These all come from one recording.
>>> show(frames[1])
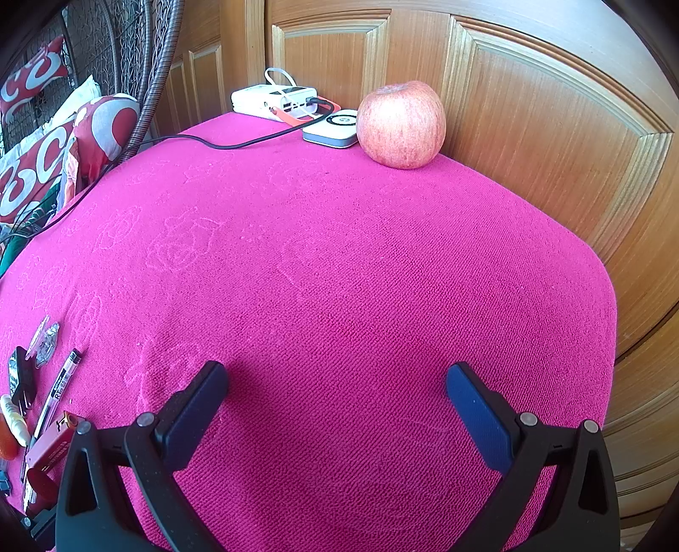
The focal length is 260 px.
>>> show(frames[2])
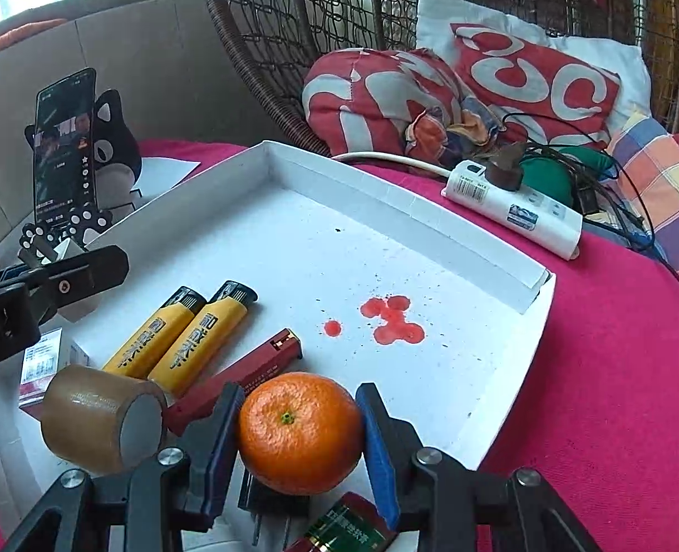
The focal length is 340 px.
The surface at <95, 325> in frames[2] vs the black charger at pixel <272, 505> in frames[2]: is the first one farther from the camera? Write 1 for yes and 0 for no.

1

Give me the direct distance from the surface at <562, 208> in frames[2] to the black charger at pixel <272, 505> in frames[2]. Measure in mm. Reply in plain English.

The black charger at pixel <272, 505> in frames[2] lies at a distance from the surface at <562, 208> in frames[2] of about 299 millimeters.

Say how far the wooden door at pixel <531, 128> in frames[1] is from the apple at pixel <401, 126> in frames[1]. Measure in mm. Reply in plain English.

Measured point to point, the wooden door at pixel <531, 128> in frames[1] and the apple at pixel <401, 126> in frames[1] are 139 millimeters apart.

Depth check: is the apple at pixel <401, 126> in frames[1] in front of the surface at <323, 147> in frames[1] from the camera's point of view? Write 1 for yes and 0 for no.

1

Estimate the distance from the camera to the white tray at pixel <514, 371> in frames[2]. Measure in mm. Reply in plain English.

The camera's distance to the white tray at pixel <514, 371> in frames[2] comes out to 142 millimeters.

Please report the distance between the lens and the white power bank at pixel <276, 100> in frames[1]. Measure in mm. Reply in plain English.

Measured from the camera, the white power bank at pixel <276, 100> in frames[1] is 276 millimeters away.

